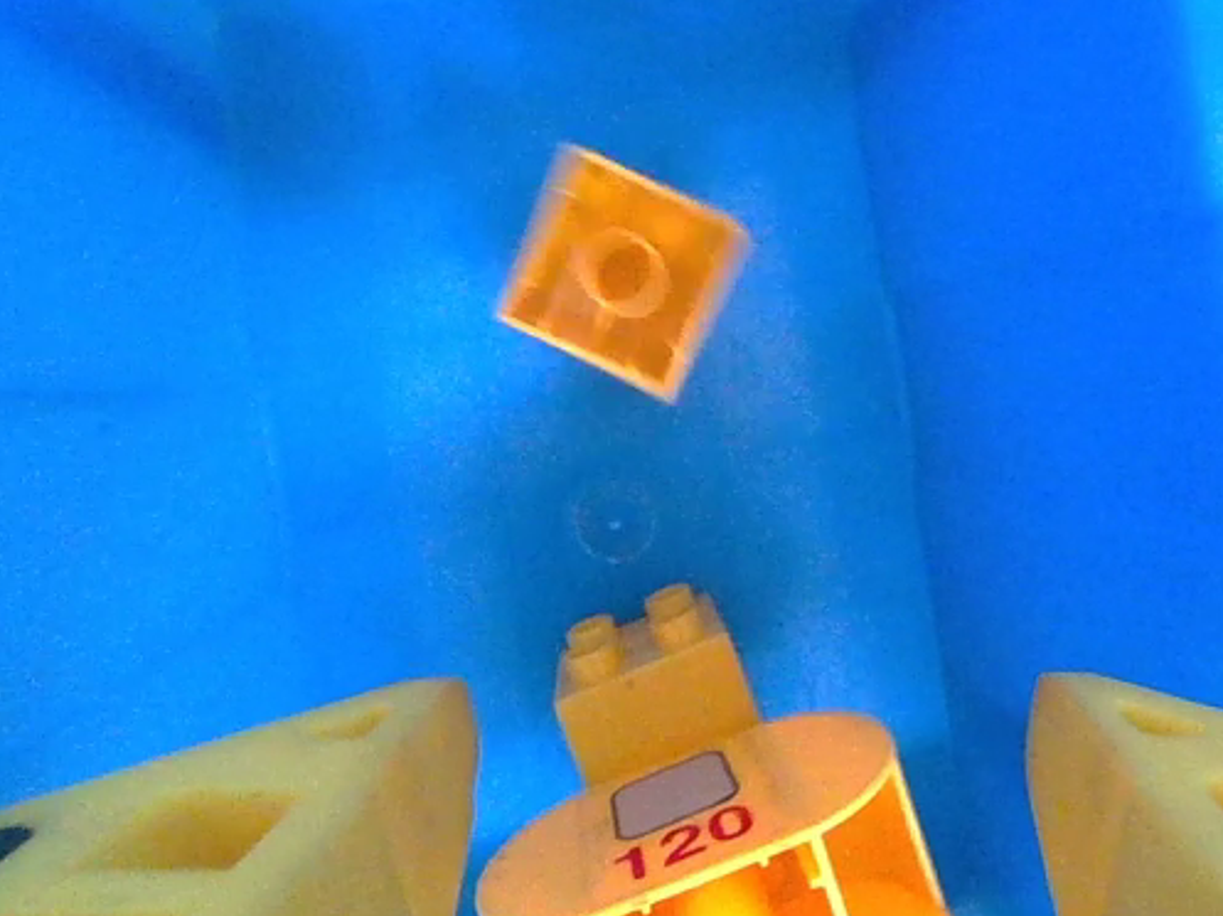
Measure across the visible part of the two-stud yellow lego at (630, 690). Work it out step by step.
Real span ≈ 3.1 cm
Edges: (559, 718), (734, 650)
Span in the image = √((734 - 559)² + (718 - 650)²) = 188 px
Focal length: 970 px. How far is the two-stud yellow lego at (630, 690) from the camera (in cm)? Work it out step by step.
Depth = focal length · real span / span in the image = 970 · 3.1 / 188 = 16.0 cm
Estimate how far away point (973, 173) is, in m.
0.153
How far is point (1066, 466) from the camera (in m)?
0.139
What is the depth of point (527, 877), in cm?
13.4
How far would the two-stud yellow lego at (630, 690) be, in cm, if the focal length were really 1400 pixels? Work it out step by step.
Depth = focal length · real span / span in the image = 1400 · 3.1 / 188 = 23.1 cm
